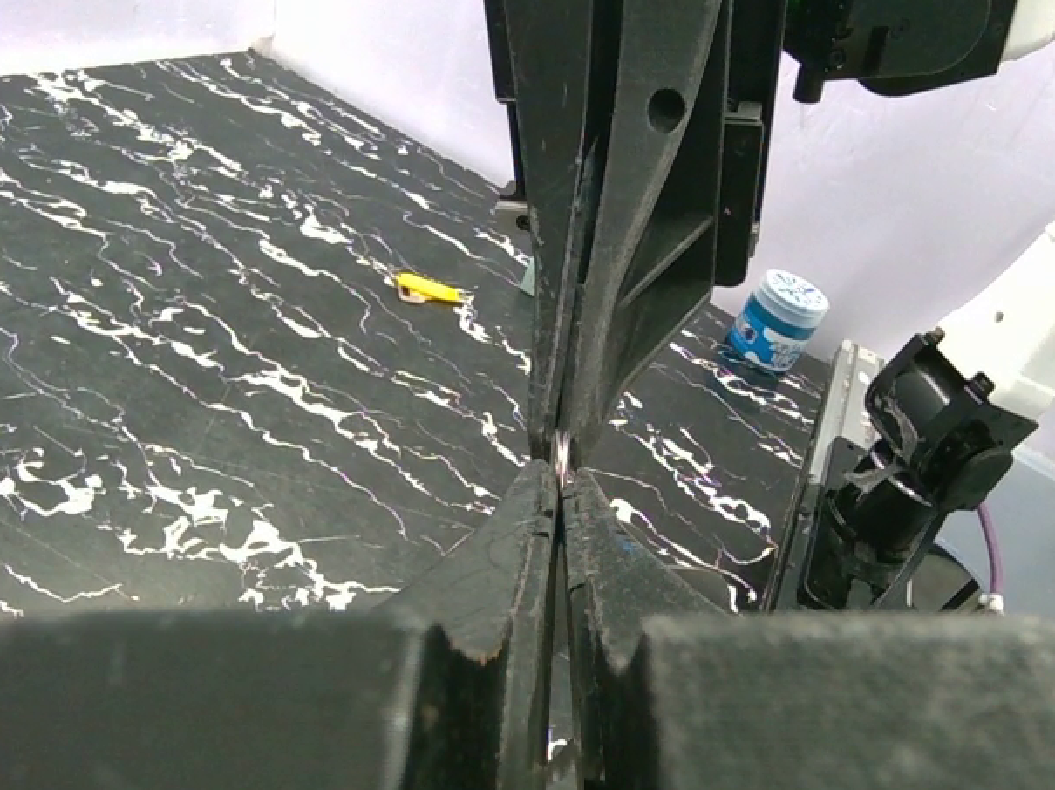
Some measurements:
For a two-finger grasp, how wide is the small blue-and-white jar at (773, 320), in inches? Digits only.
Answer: 2.6
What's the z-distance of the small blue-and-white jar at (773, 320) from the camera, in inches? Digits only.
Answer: 25.8
